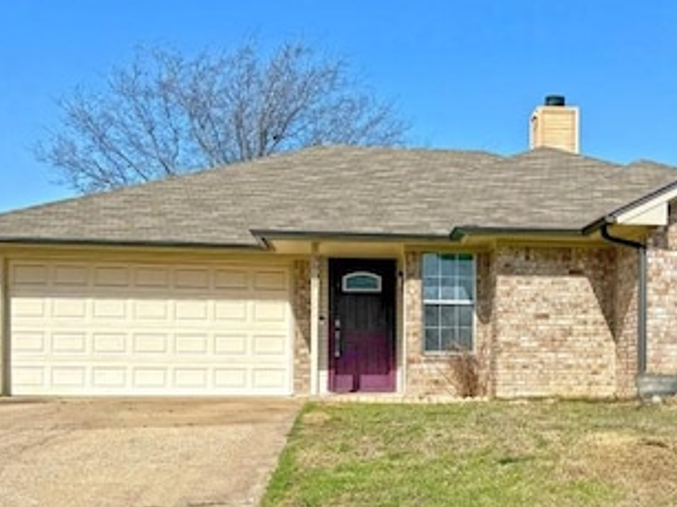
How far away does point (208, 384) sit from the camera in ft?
54.1

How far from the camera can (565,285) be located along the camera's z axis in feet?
48.8

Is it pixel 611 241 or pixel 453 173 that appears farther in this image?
pixel 453 173

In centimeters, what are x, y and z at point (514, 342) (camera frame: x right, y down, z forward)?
(277, 139, 1472)

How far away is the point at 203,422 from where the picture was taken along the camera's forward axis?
11.5m

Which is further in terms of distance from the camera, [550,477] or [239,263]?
[239,263]

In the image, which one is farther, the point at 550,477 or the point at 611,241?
the point at 611,241

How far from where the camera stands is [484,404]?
12.6m

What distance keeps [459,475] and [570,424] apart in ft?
9.18

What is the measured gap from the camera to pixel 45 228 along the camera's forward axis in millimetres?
16570

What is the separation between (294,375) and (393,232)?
3.14 metres

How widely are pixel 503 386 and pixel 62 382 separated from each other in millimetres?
7371

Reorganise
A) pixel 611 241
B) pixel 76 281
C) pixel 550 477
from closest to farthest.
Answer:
pixel 550 477 < pixel 611 241 < pixel 76 281

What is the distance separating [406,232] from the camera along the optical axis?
50.9ft

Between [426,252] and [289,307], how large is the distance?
269 cm

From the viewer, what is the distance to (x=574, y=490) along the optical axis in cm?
689

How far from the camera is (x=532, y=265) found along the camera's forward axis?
14933 mm

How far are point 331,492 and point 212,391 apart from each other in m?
9.61

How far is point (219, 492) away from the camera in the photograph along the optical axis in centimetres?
756

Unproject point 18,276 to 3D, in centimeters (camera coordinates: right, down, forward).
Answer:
(-520, 43, 1666)

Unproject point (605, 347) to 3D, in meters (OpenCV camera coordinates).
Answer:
(4.26, 1.48, 14.78)

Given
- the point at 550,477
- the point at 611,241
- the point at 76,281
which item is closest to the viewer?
the point at 550,477

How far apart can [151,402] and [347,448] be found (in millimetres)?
6615
